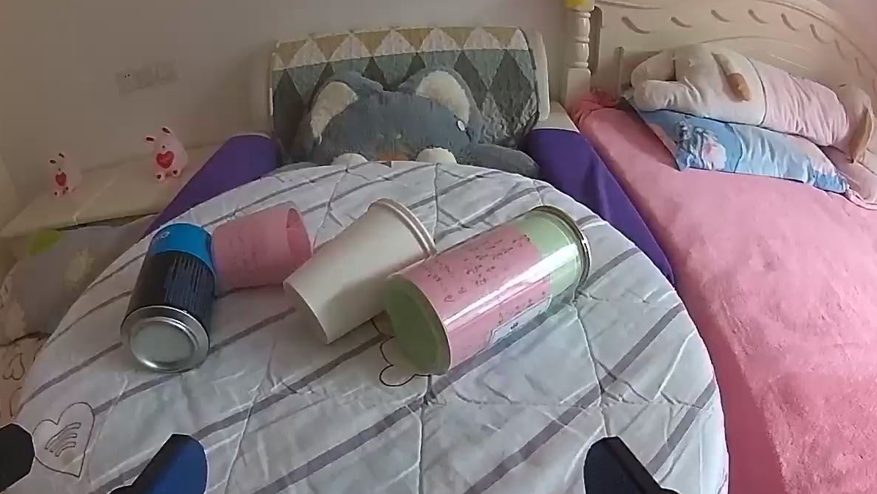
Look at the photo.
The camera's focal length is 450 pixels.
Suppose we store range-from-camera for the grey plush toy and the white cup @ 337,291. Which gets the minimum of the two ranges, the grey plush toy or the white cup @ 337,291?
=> the white cup
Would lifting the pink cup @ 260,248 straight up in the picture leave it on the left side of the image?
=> yes
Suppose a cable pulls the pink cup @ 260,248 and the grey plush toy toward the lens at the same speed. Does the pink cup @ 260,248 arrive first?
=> yes
